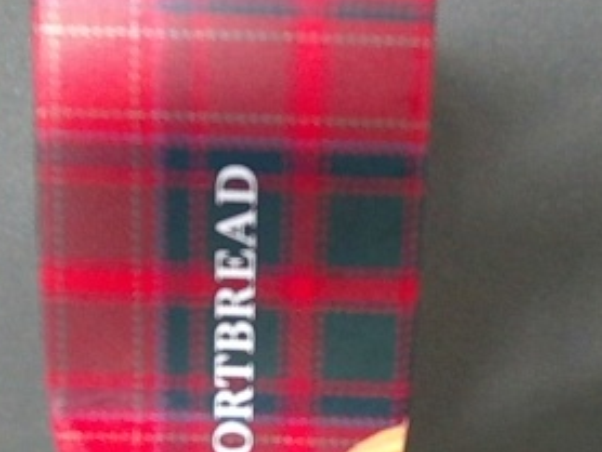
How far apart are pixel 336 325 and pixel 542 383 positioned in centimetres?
11.4

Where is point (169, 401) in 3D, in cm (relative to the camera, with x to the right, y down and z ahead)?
(-1.3, 1.8, 8.6)

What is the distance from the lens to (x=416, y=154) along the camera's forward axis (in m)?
0.084

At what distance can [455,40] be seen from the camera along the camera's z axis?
180mm

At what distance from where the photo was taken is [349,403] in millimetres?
86

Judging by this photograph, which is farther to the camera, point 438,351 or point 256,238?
point 438,351

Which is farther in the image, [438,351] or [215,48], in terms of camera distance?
[438,351]

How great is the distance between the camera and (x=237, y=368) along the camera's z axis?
0.086 m

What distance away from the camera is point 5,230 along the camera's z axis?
0.637ft

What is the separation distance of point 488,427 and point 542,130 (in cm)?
6.7

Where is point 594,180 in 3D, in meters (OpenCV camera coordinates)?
(0.063, -0.010, 0.180)

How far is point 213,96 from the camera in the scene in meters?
0.084

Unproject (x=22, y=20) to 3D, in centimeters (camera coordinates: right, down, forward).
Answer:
(-6.1, -4.5, 18.9)

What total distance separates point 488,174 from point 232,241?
10.9 cm

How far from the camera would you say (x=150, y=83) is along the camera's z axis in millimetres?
84

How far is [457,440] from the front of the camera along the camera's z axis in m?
0.189

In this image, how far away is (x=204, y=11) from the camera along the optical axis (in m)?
0.083

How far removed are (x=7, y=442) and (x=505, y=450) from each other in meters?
0.118

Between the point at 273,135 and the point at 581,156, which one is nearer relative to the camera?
the point at 273,135
